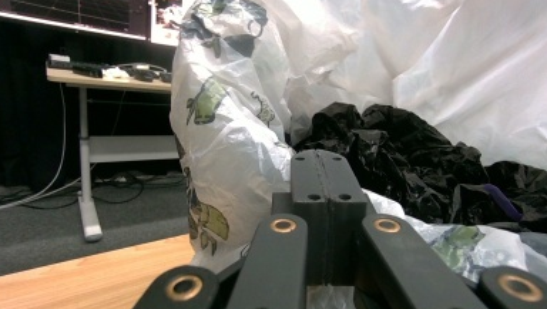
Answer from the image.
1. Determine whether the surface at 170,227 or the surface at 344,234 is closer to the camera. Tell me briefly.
Closer: the surface at 344,234
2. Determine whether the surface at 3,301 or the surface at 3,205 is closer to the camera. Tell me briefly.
Closer: the surface at 3,301
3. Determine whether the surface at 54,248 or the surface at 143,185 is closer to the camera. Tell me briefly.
Closer: the surface at 54,248
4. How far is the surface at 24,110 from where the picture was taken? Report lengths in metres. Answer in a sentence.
Its depth is about 1.59 meters.
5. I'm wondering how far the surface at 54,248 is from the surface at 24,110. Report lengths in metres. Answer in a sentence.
That's roughly 0.75 meters.
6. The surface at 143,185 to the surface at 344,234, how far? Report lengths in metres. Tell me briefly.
2.08 meters
